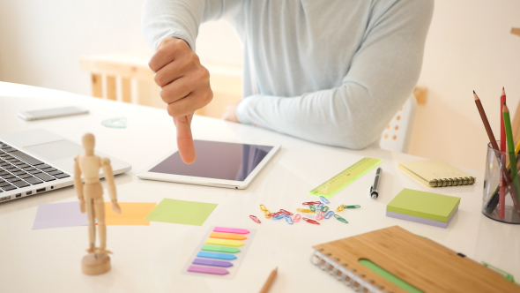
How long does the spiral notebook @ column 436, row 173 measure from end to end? 14.2 cm
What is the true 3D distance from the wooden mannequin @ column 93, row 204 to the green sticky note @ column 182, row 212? 19.9 cm
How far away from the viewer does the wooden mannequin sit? 72.5 cm
